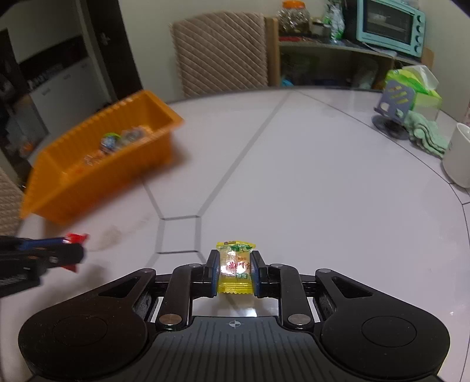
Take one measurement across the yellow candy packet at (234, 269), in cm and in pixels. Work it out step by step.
True size ≈ 3.6 cm
Opposite edges: (234, 294), (236, 240)
Size in pixels = √((236 - 234)² + (294 - 240)²) = 54 px
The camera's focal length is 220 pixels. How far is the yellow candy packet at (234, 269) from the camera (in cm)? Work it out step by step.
Distance = focal length · true size / size in pixels = 220 · 3.6 / 54 = 14.7 cm
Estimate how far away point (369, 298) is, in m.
0.060
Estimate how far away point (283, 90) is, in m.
0.457
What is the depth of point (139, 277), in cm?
8.2
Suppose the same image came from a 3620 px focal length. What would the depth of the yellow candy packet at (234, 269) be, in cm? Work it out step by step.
Distance = focal length · true size / size in pixels = 3620 · 3.6 / 54 = 241.3 cm
